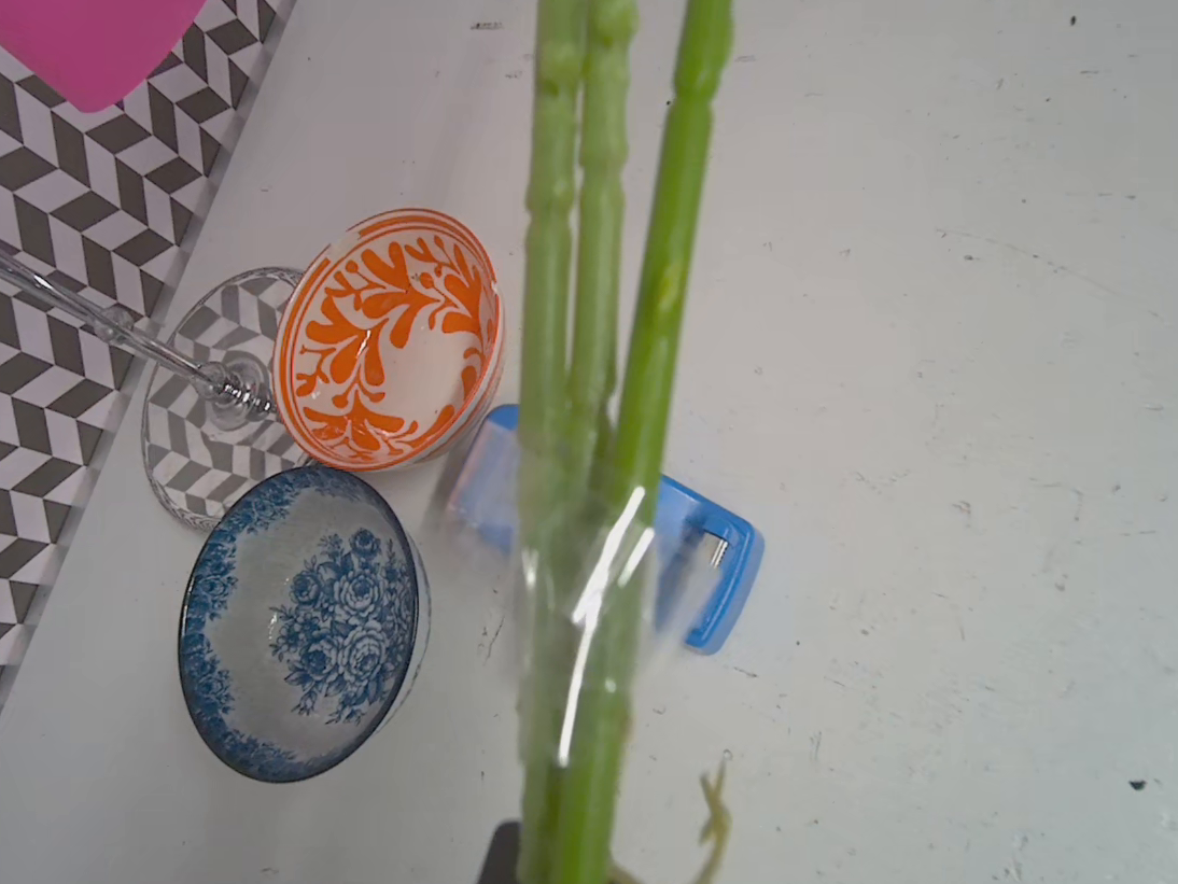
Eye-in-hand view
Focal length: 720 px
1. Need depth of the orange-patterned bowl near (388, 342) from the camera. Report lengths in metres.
Roughly 0.355 m.
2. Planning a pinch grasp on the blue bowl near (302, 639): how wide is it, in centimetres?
roughly 11.0 cm
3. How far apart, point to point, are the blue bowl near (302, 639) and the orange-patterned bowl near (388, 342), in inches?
About 5.4 in.
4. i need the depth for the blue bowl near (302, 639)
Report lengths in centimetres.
That's 33.2 cm.
